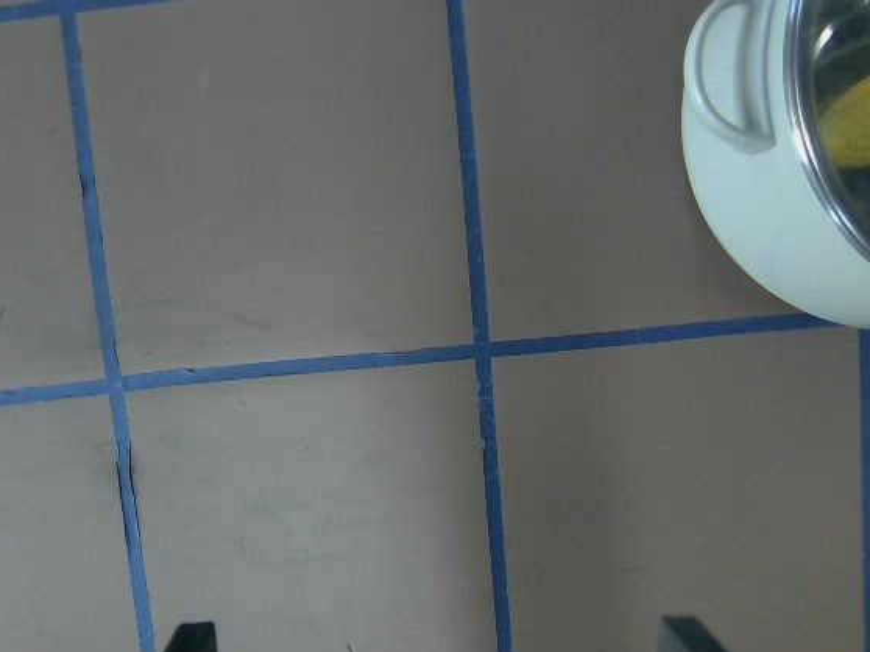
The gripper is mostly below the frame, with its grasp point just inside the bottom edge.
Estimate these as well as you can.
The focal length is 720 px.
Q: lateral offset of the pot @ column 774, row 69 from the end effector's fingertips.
Right 16 centimeters
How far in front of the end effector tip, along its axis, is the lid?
Around 21 centimeters
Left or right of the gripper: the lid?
Right
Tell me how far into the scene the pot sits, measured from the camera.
Around 32 centimeters
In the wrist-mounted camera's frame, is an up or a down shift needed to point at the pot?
Up
